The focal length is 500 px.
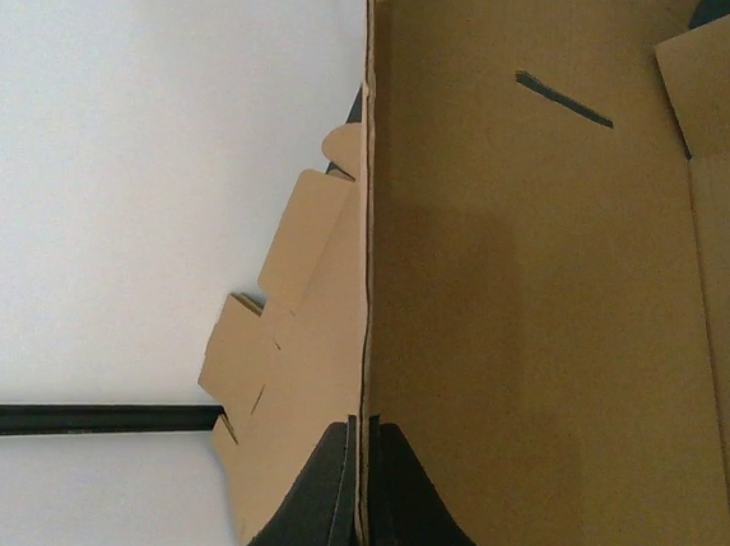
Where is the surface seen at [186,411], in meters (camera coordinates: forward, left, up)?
(0.781, 0.280, -0.218)

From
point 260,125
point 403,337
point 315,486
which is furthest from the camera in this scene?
point 260,125

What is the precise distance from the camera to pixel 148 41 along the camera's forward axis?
0.492 meters

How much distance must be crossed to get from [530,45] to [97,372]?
27.60 inches

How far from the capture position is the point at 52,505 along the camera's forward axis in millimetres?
609

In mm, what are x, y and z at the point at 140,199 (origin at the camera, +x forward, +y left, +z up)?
(577, 260, 86)

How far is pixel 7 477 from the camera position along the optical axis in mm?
613

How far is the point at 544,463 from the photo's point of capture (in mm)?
158

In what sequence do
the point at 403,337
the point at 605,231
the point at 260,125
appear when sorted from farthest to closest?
the point at 260,125, the point at 605,231, the point at 403,337

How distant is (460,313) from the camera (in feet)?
0.505

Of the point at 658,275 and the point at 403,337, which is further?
the point at 658,275

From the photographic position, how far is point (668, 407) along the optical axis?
194mm

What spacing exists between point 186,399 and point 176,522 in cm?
18.4

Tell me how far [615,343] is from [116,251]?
0.575 metres

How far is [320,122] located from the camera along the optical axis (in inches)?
23.91

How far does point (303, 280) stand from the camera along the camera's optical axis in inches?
22.70

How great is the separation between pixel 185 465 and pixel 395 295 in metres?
0.708

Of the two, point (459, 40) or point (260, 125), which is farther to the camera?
point (260, 125)

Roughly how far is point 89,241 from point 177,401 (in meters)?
0.308

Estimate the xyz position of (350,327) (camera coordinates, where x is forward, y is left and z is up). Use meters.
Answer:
(0.486, 0.014, -0.053)

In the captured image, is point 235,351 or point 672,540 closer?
point 672,540

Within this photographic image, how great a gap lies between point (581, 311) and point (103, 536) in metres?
0.660

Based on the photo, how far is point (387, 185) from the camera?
14.5 cm
